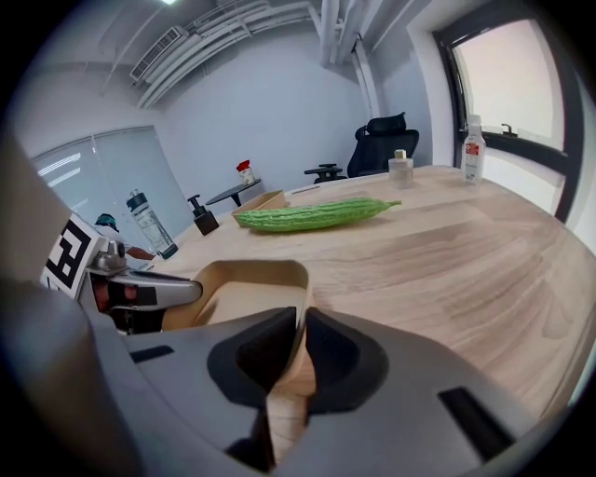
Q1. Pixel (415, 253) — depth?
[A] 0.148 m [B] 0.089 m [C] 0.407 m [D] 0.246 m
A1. A

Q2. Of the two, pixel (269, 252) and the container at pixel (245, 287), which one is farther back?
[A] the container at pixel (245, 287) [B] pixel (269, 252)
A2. B

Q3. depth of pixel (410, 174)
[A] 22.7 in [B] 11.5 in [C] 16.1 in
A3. B

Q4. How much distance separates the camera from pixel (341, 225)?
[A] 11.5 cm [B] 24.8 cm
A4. B

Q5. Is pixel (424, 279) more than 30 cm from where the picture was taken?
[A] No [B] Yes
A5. A

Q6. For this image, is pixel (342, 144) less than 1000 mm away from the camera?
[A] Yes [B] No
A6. B

